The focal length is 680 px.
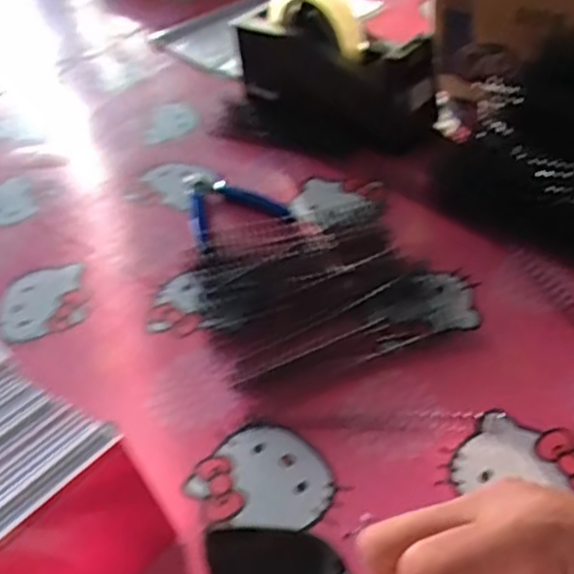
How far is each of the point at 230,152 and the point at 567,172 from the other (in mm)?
322

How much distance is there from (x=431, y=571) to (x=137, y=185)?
21.18 inches

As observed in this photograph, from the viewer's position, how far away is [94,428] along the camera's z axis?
0.339 m

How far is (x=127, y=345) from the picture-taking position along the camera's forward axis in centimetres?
49.5

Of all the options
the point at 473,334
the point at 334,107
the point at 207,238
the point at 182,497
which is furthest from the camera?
the point at 334,107

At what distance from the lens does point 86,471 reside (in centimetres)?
33.0

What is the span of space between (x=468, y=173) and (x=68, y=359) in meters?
0.343

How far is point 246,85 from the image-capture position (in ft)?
2.360

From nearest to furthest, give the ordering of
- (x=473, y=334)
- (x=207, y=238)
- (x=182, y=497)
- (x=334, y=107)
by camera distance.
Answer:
1. (x=182, y=497)
2. (x=473, y=334)
3. (x=207, y=238)
4. (x=334, y=107)

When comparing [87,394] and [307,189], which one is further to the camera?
[307,189]

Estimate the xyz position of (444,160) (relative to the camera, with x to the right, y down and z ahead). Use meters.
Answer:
(0.134, -0.108, 0.577)

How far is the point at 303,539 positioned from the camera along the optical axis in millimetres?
346

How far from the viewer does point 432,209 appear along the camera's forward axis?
56.2 cm

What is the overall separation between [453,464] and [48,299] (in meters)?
0.334

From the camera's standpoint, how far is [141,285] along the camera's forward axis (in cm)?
53.8

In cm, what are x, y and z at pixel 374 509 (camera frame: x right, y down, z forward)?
(4.9, 12.5, 37.7)

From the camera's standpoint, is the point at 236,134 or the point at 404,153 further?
the point at 236,134

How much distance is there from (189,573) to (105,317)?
22.1cm

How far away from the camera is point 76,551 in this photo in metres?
0.334

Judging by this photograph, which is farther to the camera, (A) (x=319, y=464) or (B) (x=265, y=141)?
(B) (x=265, y=141)

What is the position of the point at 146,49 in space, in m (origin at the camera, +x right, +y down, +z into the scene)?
(-0.181, -0.306, 0.883)

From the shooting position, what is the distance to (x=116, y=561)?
1.149ft

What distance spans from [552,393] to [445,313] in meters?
0.090
